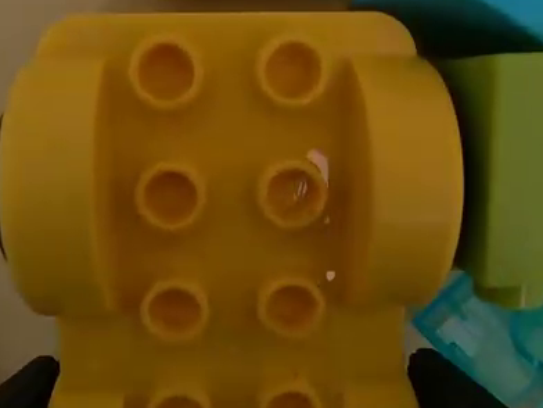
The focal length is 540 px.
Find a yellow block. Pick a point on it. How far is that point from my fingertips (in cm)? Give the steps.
Where the fingertips would meet: pixel (236, 383), depth ≈ 9.5 cm
Yellow block: pixel (230, 183), depth ≈ 6.8 cm
Forward = object depth − fingertip depth = 6.8 − 9.5 = -2.7 cm
Right of the fingertips ≈ -0.1 cm
Down from the fingertips ≈ -3.5 cm
Total distance = √(forward² + right² + down²) = √((-2.7)² + (-0.1)² + (-3.5)²) = 4.4 cm
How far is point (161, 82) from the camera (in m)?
0.066
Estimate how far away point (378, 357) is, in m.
0.074
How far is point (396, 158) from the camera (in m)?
0.062
